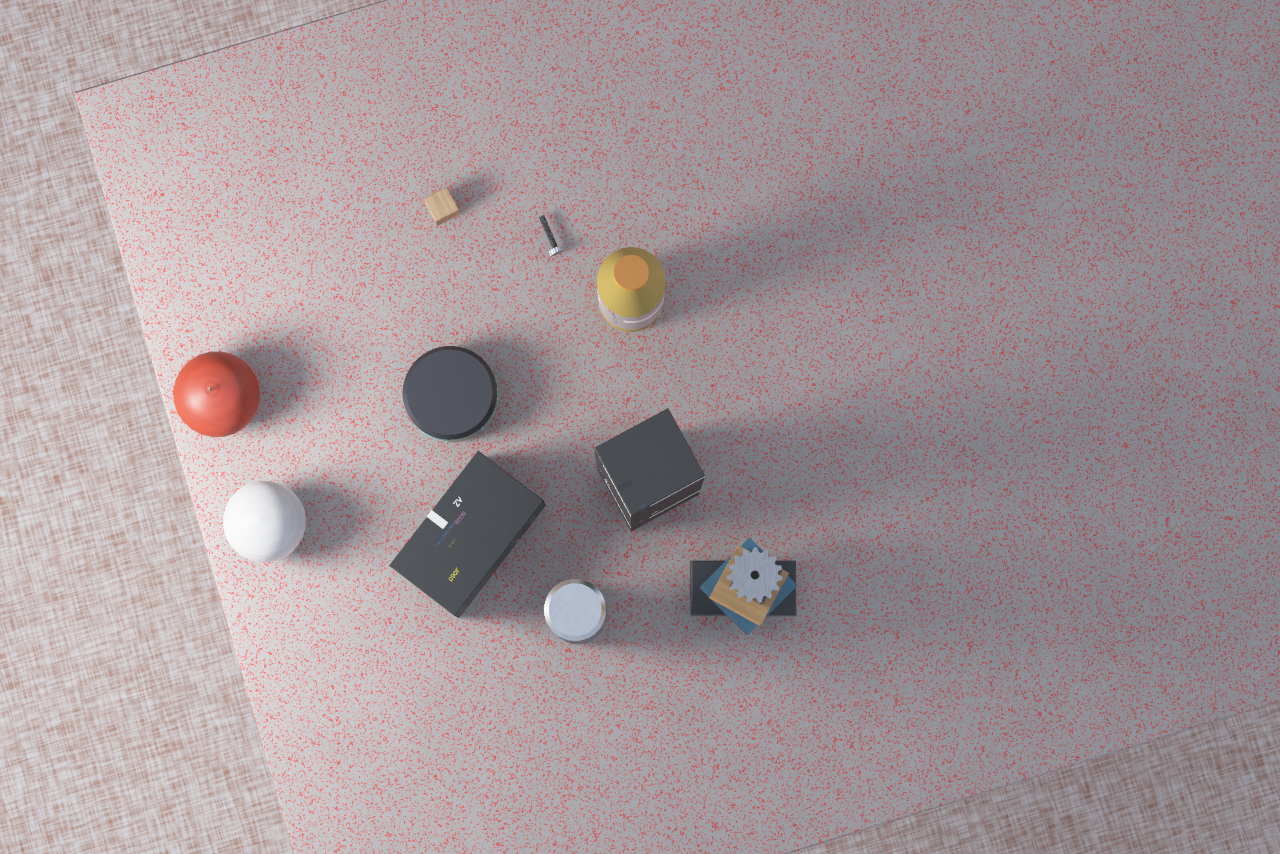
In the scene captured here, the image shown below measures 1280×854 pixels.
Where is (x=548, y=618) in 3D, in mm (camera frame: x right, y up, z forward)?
(-78, -163, 2273)

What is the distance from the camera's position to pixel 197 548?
3.079m

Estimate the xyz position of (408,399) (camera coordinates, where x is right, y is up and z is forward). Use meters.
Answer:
(-0.207, 0.025, 2.390)

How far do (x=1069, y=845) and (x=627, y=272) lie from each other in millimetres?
1101

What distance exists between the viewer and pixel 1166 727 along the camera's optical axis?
7.866 feet

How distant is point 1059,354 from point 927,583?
24.2 centimetres

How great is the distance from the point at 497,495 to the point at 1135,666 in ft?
1.951

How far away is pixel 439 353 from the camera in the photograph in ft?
7.856

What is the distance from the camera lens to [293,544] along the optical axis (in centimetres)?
236.4

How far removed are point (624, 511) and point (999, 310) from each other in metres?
0.408

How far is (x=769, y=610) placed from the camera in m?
2.321

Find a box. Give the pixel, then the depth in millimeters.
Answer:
(468,534), 2351 millimeters

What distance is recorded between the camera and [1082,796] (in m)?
3.054

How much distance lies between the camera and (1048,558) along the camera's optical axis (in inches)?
94.99

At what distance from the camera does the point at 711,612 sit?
2.380m

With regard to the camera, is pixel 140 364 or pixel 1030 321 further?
pixel 140 364

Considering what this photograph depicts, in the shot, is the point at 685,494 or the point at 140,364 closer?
the point at 685,494
